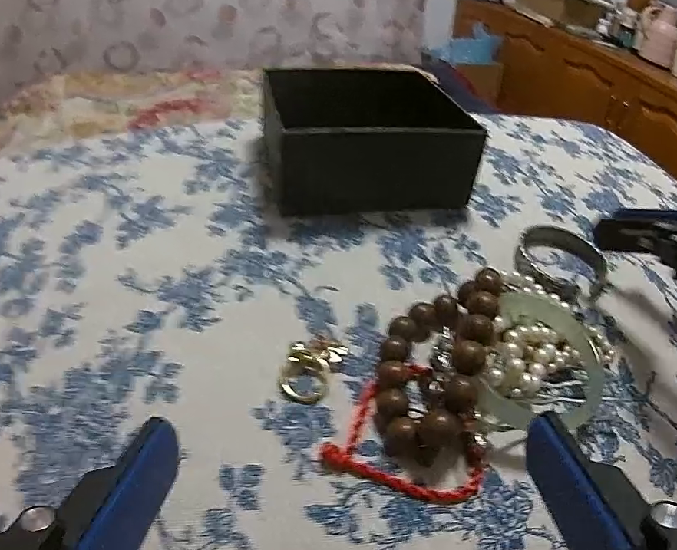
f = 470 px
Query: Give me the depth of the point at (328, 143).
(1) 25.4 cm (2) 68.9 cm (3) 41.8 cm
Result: (1)
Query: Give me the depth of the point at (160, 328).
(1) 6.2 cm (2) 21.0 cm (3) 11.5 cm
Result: (2)
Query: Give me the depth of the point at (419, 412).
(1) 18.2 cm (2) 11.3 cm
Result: (1)
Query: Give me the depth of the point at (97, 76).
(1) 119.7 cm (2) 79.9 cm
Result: (1)
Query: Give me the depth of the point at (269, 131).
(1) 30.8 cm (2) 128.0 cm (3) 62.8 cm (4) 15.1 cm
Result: (1)
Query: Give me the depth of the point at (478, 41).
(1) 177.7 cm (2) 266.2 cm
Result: (1)
